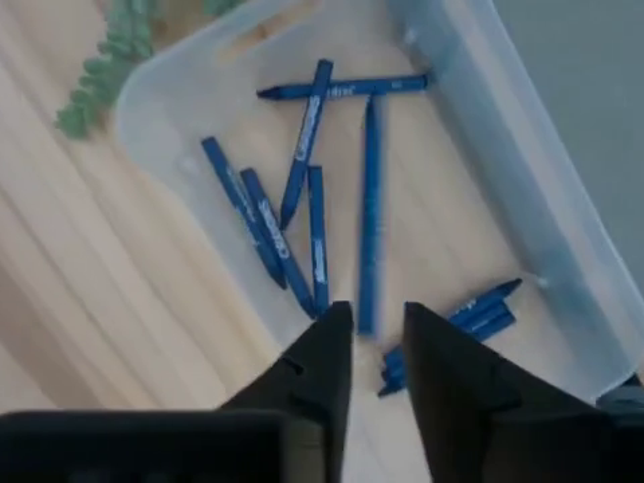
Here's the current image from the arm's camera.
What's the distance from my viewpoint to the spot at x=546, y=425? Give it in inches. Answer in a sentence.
Along the camera's viewing axis, the spot at x=546, y=425 is 1.9 inches out.
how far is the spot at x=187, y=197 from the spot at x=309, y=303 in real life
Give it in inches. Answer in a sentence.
Taking depth into account, the spot at x=309, y=303 and the spot at x=187, y=197 are 3.4 inches apart.
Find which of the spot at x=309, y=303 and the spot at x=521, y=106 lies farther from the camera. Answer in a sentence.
Ranking the spot at x=309, y=303 and the spot at x=521, y=106 by depth, the farther comes out as the spot at x=309, y=303.
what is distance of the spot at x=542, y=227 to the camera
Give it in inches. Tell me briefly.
The depth at the spot at x=542, y=227 is 8.4 inches.
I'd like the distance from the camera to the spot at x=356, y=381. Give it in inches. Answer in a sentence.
In this image, the depth of the spot at x=356, y=381 is roughly 9.8 inches.
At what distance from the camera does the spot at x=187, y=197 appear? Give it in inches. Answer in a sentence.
Seen from the camera, the spot at x=187, y=197 lies at a depth of 9.4 inches.
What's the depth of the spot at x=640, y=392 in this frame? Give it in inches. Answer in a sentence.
The spot at x=640, y=392 has a depth from the camera of 8.6 inches.
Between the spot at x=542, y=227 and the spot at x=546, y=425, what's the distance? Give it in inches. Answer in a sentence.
Measured point to point, the spot at x=542, y=227 and the spot at x=546, y=425 are 7.4 inches apart.
